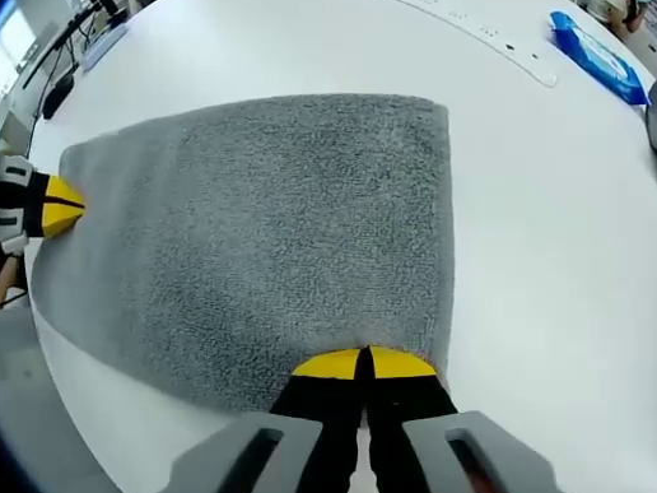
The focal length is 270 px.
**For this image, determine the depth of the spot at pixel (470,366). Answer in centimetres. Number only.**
11.8

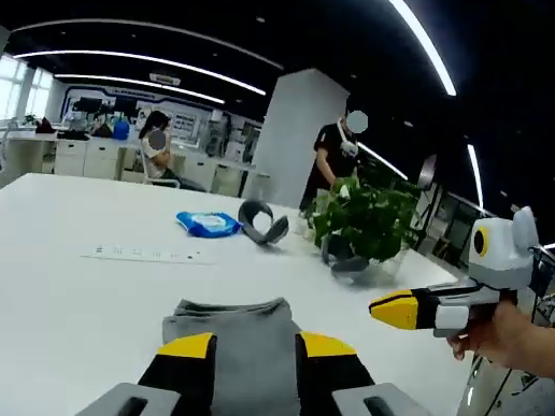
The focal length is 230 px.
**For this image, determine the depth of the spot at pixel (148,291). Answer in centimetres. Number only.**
30.8

